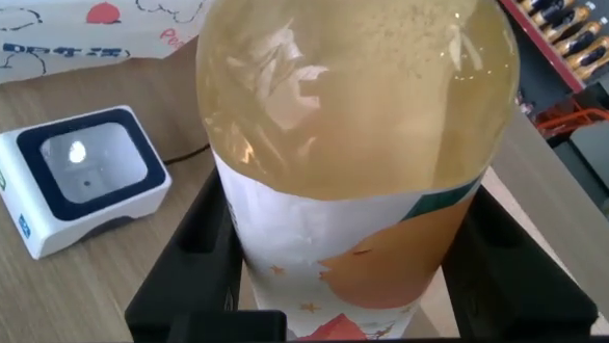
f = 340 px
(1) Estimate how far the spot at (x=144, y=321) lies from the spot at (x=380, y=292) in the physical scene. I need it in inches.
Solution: 2.2 in
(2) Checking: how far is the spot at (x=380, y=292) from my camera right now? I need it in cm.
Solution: 8.7 cm
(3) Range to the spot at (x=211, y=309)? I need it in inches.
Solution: 2.7 in
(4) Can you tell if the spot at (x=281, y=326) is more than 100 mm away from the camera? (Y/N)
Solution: N
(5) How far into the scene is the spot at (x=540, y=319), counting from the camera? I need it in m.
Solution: 0.063 m
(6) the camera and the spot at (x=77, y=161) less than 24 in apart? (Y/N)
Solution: Y
